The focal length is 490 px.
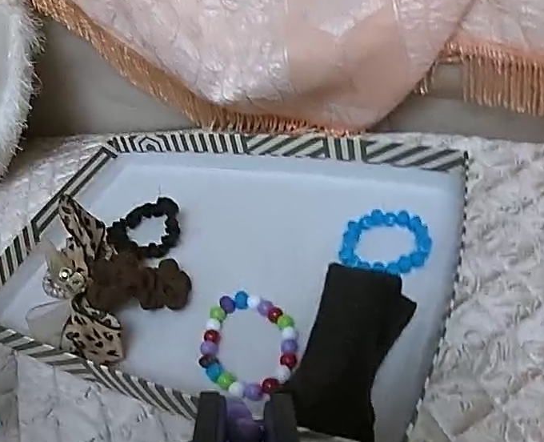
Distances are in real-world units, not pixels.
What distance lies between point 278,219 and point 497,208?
0.533 ft

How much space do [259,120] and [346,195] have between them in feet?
0.52

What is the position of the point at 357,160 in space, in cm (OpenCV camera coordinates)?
(6.5, -4.7, 37.1)

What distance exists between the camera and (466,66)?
360 mm

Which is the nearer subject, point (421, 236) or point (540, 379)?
point (540, 379)

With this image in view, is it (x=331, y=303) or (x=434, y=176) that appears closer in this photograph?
(x=331, y=303)

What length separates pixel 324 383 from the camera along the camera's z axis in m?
0.21

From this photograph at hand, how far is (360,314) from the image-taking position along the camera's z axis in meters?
0.24

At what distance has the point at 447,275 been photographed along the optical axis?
28.3cm

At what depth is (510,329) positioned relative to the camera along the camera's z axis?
9.96 inches

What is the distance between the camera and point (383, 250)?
0.32m

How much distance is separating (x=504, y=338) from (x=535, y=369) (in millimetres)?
27

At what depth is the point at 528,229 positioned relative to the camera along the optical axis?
1.010 ft

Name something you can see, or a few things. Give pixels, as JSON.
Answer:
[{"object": "mixed-colour bracelet", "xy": [250, 345]}, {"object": "blue bracelet", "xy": [386, 239]}]

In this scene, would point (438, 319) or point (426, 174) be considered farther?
point (426, 174)

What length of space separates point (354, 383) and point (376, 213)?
0.15 m

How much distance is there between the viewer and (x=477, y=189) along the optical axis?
0.35 meters

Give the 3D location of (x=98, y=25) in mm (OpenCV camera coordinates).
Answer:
(-193, -229, 505)
